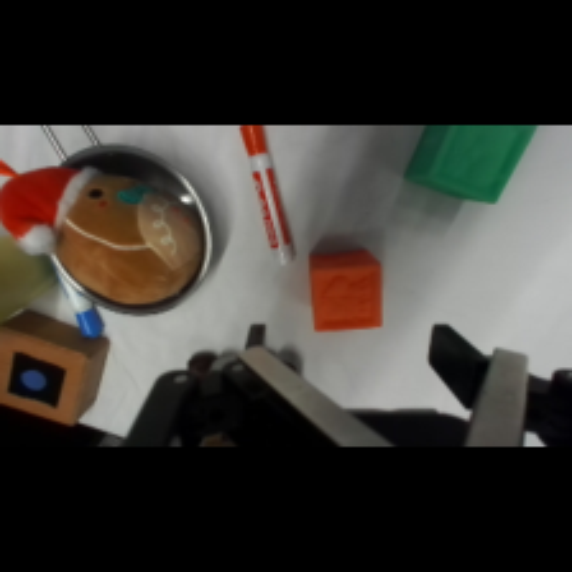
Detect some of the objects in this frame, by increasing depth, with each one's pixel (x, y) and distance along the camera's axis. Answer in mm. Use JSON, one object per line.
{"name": "brown plush toy", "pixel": [126, 241], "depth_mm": 208}
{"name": "green block", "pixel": [463, 162], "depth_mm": 215}
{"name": "metal pan", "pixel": [134, 162], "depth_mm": 232}
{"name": "orange block", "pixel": [346, 287], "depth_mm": 249}
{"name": "red marker", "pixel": [264, 172], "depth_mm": 256}
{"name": "yellow-green object", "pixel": [24, 277], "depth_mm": 261}
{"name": "wooden block", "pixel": [47, 366], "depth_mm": 300}
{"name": "blue marker", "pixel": [90, 323], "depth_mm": 313}

